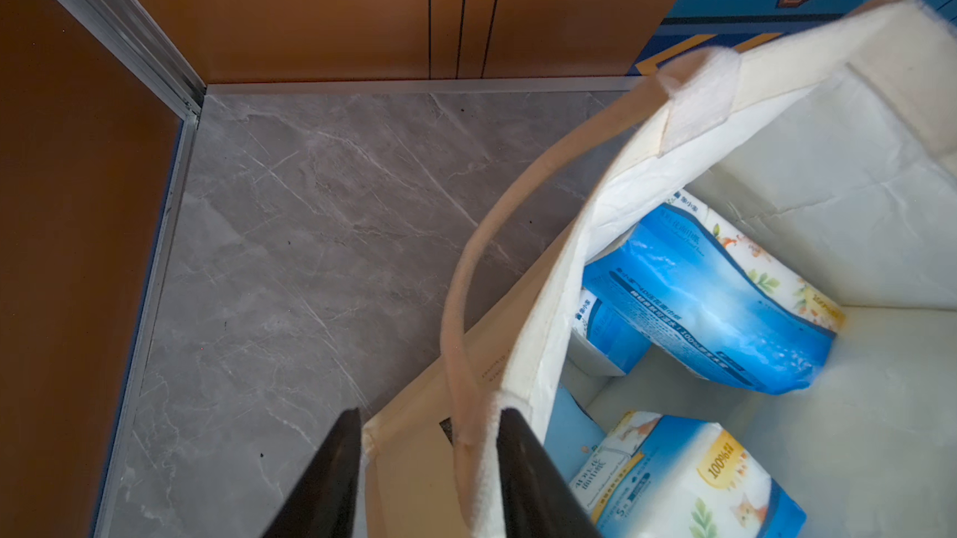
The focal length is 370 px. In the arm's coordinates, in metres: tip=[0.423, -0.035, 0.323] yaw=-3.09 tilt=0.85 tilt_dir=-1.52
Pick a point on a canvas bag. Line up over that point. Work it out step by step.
Canvas bag: pixel (865, 44)
Where the gripper would land: (431, 389)
Error right in the picture ≈ 0.197 m
Error up in the picture ≈ 0.143 m
Picture right, in the arm's axes = (cos(yaw), sin(yaw)) = (cos(-3.09), sin(-3.09)) = (-0.999, -0.052)
Picture up, in the arm's axes = (-sin(yaw), cos(yaw)) = (0.052, -0.999)
Move = error right × picture right + error up × picture up = 0.197 × (-0.999, -0.052) + 0.143 × (0.052, -0.999) = (-0.189, -0.153) m
New position = tip + move = (0.423, -0.035) + (-0.189, -0.153) = (0.234, -0.188) m
Distance to move = √((-0.189)² + (-0.153)²) = 0.243 m
Lined up already (within 0.02 m)? 0.243 ≥ 0.02, so no
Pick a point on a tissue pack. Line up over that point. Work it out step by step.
Tissue pack: pixel (673, 491)
Where the gripper would land: (431, 389)
Error right in the picture ≈ 0.136 m
Error up in the picture ≈ -0.044 m
Picture right, in the arm's axes = (cos(yaw), sin(yaw)) = (cos(-3.09), sin(-3.09)) = (-0.999, -0.052)
Picture up, in the arm's axes = (-sin(yaw), cos(yaw)) = (0.052, -0.999)
Move = error right × picture right + error up × picture up = 0.136 × (-0.999, -0.052) + (-0.044) × (0.052, -0.999) = (-0.138, 0.037) m
New position = tip + move = (0.423, -0.035) + (-0.138, 0.037) = (0.285, 0.002) m
Distance to move = √((-0.138)² + 0.037²) = 0.143 m
Lined up already (within 0.02 m)? 0.143 ≥ 0.02, so no
